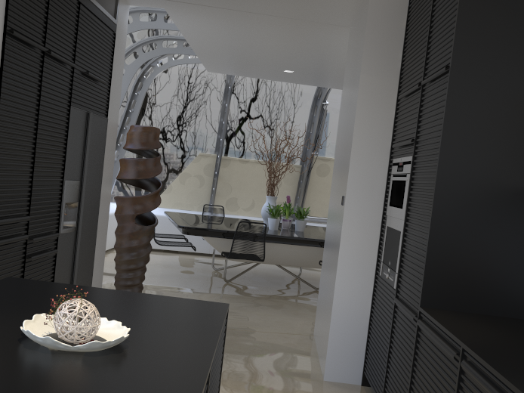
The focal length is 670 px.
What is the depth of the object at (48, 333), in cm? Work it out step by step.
Opposite edges: (20, 328), (128, 336)
Physical size ≈ 33.8 cm
Size in pixels = √((128 - 20)² + (336 - 328)²) = 108 px
Distance = focal length × physical size / size in pixels = 670 × 33.8 / 108 = 209.7 cm
